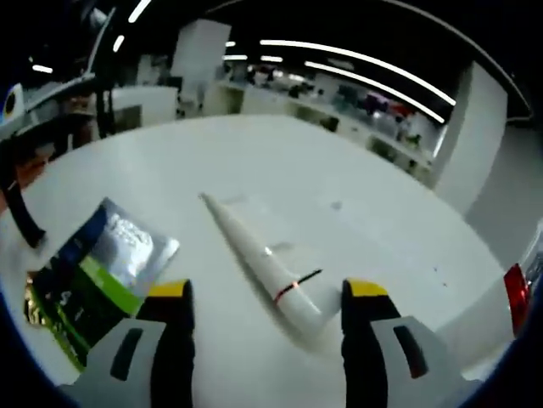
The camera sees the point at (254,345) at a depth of 3.7 inches.
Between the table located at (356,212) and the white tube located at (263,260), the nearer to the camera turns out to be the white tube.
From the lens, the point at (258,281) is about 5.4 inches away.
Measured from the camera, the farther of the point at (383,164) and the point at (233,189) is the point at (383,164).
